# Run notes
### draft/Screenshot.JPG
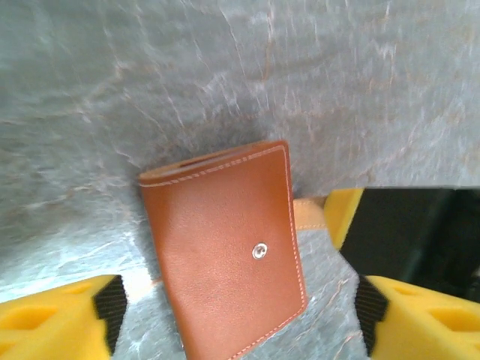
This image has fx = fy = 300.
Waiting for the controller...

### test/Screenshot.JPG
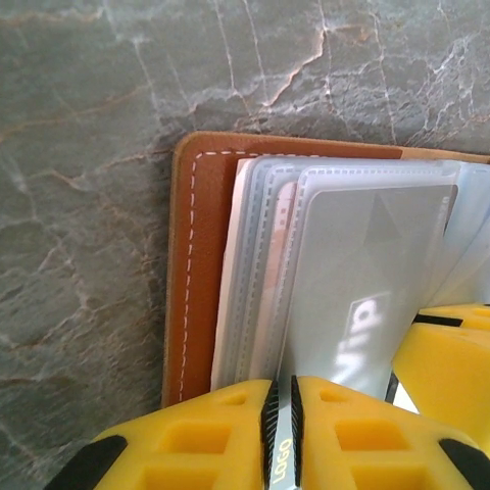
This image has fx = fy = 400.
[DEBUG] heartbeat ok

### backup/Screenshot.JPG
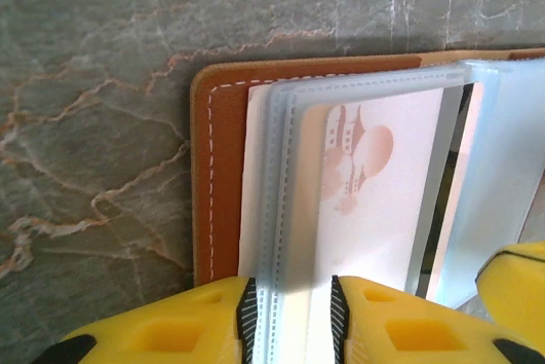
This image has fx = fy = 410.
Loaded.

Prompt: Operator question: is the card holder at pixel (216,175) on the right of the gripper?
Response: no

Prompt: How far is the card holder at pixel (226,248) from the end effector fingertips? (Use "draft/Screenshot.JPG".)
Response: 0.044 m

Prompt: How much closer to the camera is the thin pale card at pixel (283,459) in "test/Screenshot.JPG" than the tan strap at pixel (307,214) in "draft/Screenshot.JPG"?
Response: 0.075 m

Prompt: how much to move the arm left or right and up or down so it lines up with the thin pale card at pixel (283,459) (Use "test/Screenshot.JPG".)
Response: right: 0.001 m, down: 0.026 m

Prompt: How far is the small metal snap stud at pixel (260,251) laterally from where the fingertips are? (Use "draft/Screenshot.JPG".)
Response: right: 0.010 m

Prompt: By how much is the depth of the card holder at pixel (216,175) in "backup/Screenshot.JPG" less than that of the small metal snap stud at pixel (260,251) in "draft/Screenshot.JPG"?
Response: 0.073 m

